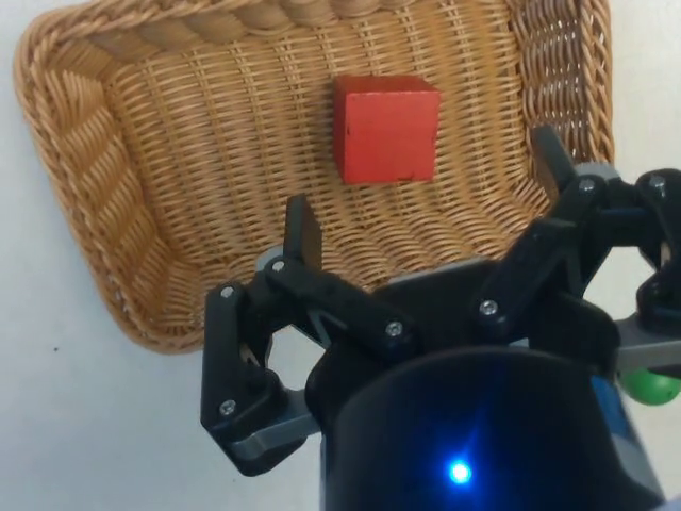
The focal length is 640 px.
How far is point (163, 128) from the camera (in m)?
0.385
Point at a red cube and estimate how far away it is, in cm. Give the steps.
Location: (384, 114)
Edges: (386, 77), (386, 182)
Size in pixels = 182 - 77 = 105 px
Physical size ~ 6.0 cm
Depth = focal length * physical size / size in pixels = 640 * 6.0 / 105 = 36.6 cm
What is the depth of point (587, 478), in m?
0.100
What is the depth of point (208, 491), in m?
0.516
